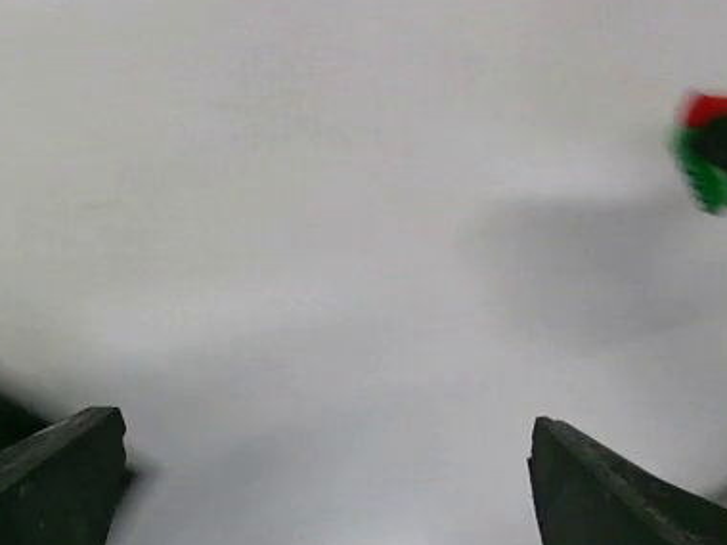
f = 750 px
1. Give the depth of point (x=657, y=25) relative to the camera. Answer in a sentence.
By my estimate, point (x=657, y=25) is 549 mm from the camera.
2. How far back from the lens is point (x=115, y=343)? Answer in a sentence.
Seen from the camera, point (x=115, y=343) lies at a depth of 330 mm.
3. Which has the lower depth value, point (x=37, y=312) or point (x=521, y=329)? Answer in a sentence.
Comparing point (x=37, y=312) with point (x=521, y=329), the nearer to the camera is point (x=37, y=312).
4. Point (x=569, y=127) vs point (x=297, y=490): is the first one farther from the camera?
Yes
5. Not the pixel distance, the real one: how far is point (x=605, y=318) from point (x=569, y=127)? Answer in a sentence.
The Euclidean distance from point (x=605, y=318) to point (x=569, y=127) measures 124 mm.
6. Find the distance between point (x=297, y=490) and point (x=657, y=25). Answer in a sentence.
A straight line from point (x=297, y=490) to point (x=657, y=25) would be 414 mm long.
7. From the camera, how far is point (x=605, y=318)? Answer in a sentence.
Relative to the camera, point (x=605, y=318) sits at a depth of 477 mm.
